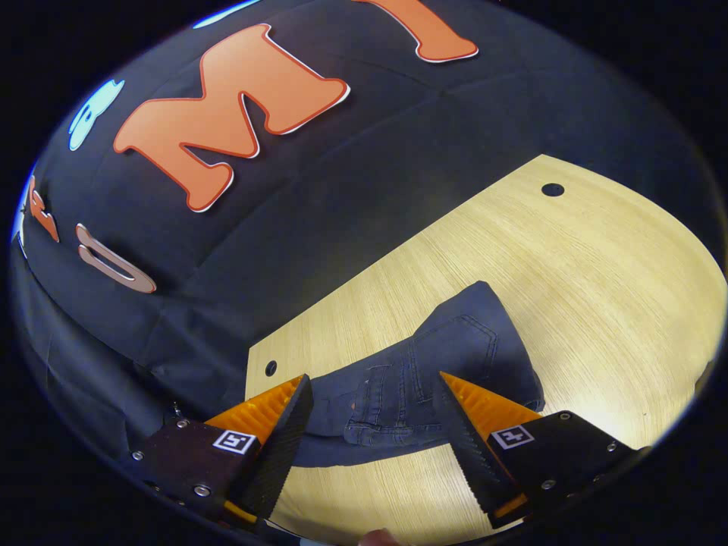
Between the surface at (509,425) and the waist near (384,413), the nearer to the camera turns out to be the surface at (509,425).
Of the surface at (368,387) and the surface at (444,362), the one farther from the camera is the surface at (368,387).
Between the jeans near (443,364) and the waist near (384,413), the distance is 11.5 centimetres.
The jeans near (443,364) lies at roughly 27.4 centimetres from the camera.
